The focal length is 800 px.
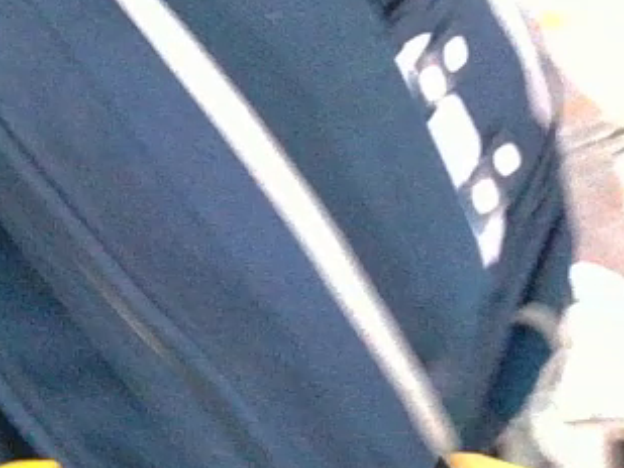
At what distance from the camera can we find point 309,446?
0.726 feet

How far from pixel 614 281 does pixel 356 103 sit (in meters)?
0.456

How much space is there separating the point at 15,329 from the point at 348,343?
0.327 ft

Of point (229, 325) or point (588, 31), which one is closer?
point (229, 325)

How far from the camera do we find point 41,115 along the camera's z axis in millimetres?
175

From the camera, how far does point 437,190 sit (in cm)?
31.9

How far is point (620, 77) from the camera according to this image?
2.654 ft

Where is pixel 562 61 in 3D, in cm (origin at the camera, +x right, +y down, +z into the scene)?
(24.0, -16.7, 78.2)

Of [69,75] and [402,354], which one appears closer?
[69,75]

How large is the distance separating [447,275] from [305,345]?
10.2 cm

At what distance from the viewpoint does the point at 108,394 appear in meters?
0.189

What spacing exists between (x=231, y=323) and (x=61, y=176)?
0.060m

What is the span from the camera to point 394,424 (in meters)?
0.251

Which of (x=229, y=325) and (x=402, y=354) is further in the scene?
(x=402, y=354)

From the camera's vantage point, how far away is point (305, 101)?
260mm

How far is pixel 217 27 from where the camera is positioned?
0.755 feet

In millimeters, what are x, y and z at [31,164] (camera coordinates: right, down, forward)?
(-62, -15, 171)

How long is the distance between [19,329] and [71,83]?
0.194 ft

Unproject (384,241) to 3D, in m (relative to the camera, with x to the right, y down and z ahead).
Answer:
(0.025, 0.002, 0.280)

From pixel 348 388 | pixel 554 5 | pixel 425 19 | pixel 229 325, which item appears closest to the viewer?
pixel 229 325

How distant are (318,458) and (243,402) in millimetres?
33

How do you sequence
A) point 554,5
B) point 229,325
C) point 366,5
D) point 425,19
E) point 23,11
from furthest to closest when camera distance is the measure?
point 554,5, point 425,19, point 366,5, point 229,325, point 23,11

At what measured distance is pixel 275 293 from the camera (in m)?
0.219
